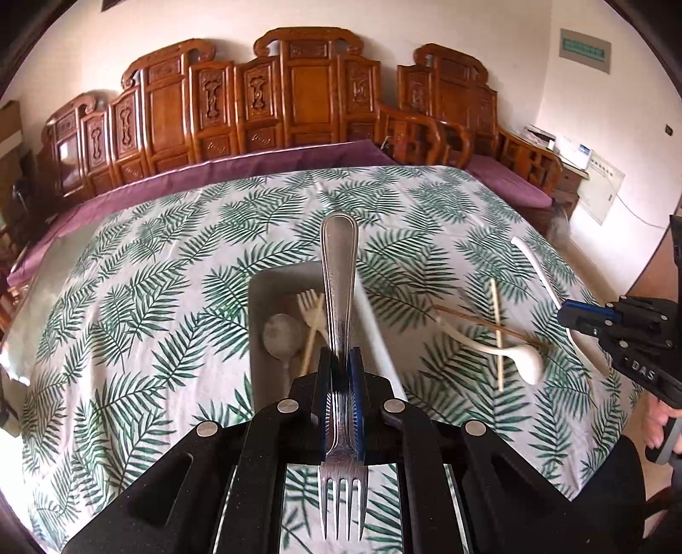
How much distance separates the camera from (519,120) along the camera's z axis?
1.243 metres

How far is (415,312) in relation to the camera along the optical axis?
32.5cm

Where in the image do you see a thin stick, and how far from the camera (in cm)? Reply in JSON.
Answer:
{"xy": [310, 341], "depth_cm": 28.1}

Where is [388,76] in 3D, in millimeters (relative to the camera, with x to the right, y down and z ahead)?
(244, -1099, 1002)

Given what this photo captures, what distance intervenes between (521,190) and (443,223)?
828 millimetres

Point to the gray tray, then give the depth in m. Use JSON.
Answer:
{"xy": [255, 341], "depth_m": 0.245}

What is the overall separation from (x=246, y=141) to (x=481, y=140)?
1327 millimetres

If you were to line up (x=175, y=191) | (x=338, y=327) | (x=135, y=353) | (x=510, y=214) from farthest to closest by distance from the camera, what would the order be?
(x=175, y=191) → (x=510, y=214) → (x=135, y=353) → (x=338, y=327)

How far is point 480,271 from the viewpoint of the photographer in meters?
0.386

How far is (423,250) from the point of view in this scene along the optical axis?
41.3cm

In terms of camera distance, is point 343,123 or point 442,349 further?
point 343,123

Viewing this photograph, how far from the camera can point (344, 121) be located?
3.532 ft

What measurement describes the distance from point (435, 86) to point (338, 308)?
4.957 ft

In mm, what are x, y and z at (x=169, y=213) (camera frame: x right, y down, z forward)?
(-378, -169, 474)

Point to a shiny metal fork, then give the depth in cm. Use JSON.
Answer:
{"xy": [339, 298], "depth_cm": 13.9}

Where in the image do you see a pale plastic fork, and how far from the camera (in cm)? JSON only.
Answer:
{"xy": [310, 304], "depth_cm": 30.5}

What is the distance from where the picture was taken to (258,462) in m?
0.055

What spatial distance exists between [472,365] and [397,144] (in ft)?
3.233

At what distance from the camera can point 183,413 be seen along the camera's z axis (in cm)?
21.7

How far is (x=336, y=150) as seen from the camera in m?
1.044

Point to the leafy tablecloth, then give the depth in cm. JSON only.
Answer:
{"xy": [127, 298], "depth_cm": 30.8}

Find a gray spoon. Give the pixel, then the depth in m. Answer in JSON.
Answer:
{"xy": [279, 335], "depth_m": 0.271}

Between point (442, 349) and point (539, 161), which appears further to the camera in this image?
point (539, 161)
